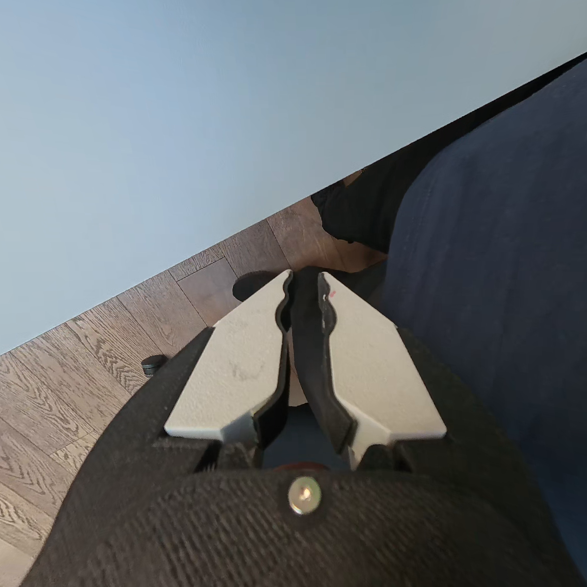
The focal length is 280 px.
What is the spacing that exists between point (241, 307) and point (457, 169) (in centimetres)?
16.7

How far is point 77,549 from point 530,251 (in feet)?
0.59

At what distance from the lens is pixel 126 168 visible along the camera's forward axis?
12.3 cm

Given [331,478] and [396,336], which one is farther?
[396,336]

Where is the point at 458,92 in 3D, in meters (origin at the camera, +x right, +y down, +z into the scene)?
(0.083, -0.100, 0.137)

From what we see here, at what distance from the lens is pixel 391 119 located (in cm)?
13.5

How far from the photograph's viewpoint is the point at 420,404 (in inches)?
2.65

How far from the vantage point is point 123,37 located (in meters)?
0.11

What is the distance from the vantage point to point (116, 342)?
2.929ft

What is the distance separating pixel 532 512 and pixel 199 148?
6.07 inches

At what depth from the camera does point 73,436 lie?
956 millimetres

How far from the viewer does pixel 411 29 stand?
0.13 metres

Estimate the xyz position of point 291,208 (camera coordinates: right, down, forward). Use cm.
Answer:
(-0.1, -26.2, 86.8)

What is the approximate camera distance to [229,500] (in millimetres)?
49

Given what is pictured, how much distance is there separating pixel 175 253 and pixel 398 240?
0.14 m

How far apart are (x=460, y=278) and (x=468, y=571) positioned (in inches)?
5.38

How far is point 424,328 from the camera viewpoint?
0.456 feet

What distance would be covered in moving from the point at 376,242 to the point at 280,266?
1.565 feet

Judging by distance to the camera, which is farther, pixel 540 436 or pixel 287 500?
pixel 540 436

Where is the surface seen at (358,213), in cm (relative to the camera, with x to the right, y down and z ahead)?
(11.8, -14.2, 48.9)

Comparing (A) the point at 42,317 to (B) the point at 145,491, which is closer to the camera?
(B) the point at 145,491

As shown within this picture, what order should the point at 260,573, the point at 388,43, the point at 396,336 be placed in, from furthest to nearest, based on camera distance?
the point at 388,43 → the point at 396,336 → the point at 260,573

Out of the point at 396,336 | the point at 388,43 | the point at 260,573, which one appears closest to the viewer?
the point at 260,573
